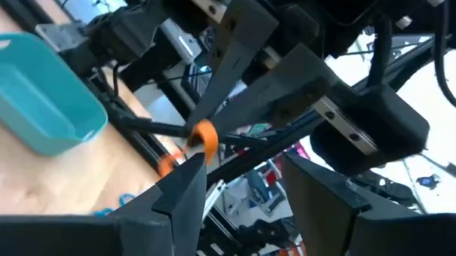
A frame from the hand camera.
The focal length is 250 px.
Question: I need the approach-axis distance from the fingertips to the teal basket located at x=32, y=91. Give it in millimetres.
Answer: 245 millimetres in the pointing direction.

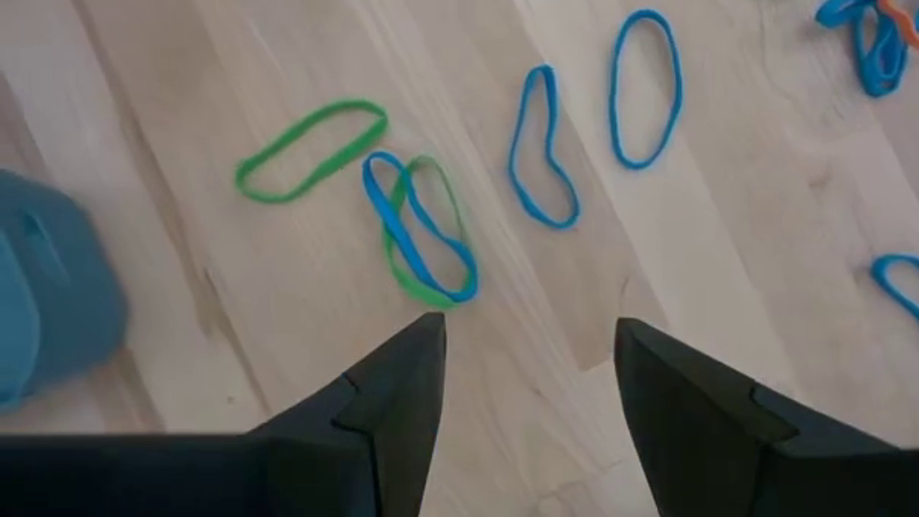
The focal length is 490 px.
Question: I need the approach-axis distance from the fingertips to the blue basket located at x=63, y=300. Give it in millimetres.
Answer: 70 millimetres in the pointing direction.

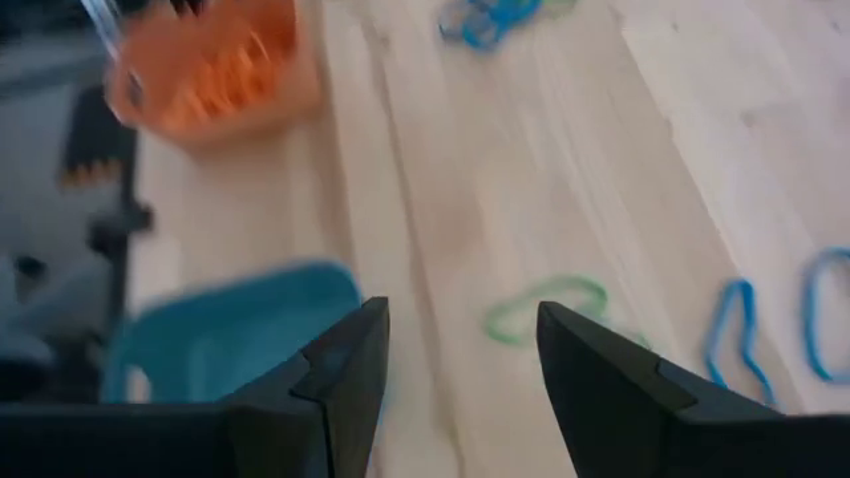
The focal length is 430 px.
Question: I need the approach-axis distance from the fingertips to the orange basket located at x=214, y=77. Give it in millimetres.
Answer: 291 millimetres in the pointing direction.

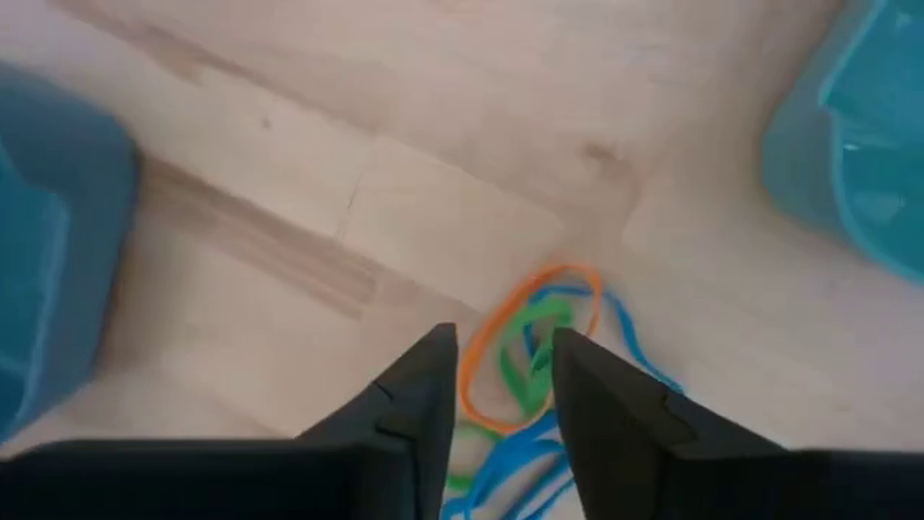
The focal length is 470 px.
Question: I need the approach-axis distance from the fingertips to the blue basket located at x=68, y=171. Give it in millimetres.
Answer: 55 millimetres in the pointing direction.

